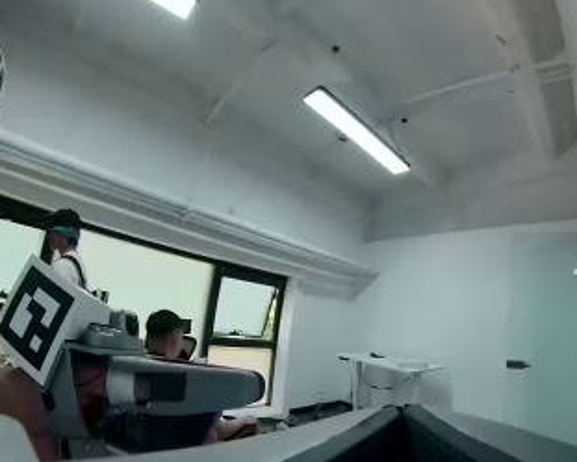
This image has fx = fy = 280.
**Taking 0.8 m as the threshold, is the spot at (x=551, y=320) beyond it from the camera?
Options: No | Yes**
Yes

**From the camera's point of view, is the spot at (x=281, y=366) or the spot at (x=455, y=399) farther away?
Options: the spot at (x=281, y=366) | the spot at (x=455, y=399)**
the spot at (x=281, y=366)

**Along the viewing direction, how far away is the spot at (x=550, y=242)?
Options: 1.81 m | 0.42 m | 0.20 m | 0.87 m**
1.81 m

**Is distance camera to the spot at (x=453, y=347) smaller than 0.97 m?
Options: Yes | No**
No

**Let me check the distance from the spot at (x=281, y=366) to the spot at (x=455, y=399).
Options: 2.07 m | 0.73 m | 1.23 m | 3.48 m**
2.07 m

